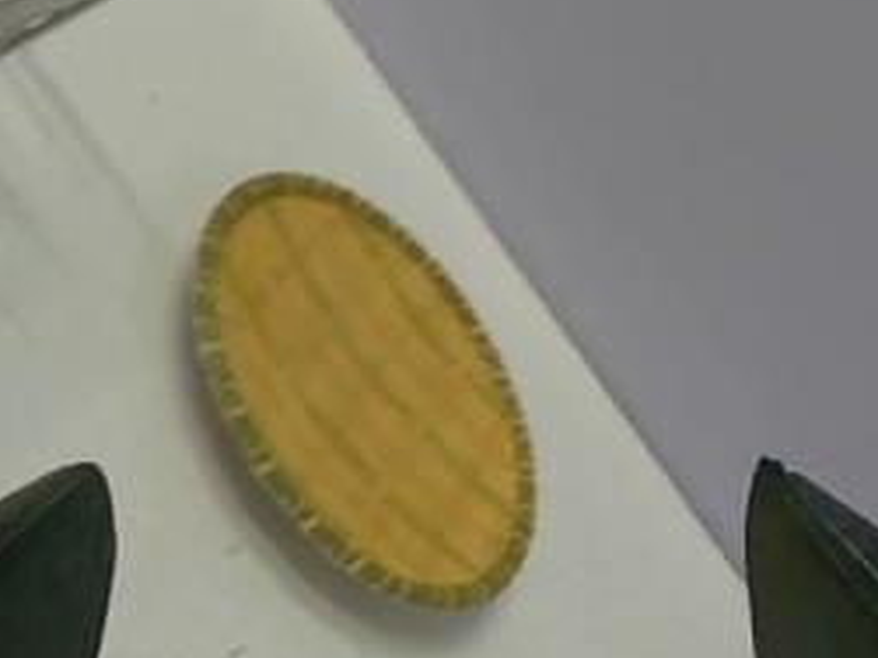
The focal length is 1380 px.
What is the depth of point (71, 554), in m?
0.14
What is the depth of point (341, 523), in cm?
46.6
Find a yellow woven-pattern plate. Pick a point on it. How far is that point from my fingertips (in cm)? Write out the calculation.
Where the fingertips would meet: pixel (421, 501), depth ≈ 14.9 cm
Yellow woven-pattern plate: pixel (355, 372), depth ≈ 52.9 cm
Forward = object depth - fingertip depth = 52.9 - 14.9 = 38.0 cm
Right of the fingertips ≈ -3.9 cm
Down from the fingertips ≈ -0.2 cm
Straight-line distance = √(forward² + right² + down²) = √(38.0² + (-3.9)² + (-0.2)²) = 38.2 cm
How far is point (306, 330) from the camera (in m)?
0.52
